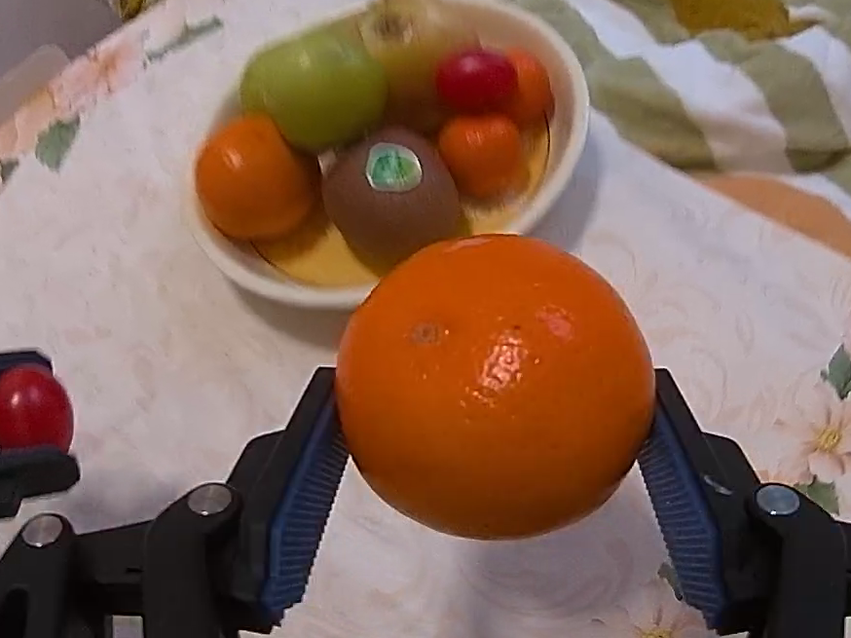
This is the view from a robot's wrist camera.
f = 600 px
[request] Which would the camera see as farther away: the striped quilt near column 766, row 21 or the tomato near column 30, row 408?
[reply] The striped quilt.
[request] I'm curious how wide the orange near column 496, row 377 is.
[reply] 54 mm.
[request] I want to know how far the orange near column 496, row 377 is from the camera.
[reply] 87 mm.
